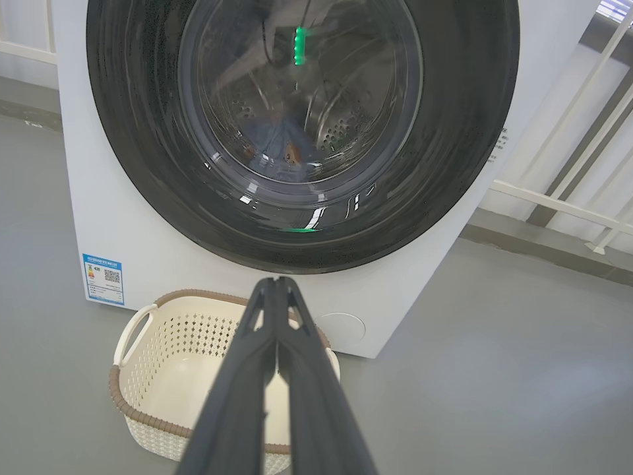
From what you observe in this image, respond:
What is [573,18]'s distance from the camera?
344 millimetres

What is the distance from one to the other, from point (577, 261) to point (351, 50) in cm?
147.3

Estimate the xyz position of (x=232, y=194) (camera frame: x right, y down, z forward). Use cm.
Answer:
(-11.9, -6.1, 44.7)

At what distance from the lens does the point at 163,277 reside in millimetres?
533

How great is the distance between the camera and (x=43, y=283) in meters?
0.583

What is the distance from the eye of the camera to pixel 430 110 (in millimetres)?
385

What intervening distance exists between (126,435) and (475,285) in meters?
0.994

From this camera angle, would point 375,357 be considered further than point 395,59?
Yes

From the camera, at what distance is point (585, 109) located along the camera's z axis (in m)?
1.254

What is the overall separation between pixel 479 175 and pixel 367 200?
0.491 feet

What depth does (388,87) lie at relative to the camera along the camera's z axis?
1.311 feet

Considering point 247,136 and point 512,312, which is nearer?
point 247,136

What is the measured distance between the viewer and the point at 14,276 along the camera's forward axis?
57.1 cm

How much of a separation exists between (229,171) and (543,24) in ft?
1.318

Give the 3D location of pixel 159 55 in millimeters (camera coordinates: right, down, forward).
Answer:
(-178, -208, 344)

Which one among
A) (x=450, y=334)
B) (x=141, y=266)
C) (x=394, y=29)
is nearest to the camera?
(x=394, y=29)

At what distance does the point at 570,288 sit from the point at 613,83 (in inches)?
29.73

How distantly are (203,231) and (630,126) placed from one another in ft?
5.131

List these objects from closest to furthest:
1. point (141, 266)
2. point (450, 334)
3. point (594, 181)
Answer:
1. point (141, 266)
2. point (450, 334)
3. point (594, 181)

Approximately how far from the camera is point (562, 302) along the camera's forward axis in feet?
3.744

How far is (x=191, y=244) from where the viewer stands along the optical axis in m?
0.493

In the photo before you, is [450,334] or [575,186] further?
[575,186]

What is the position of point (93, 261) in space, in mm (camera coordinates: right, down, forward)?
(-380, 42, 515)
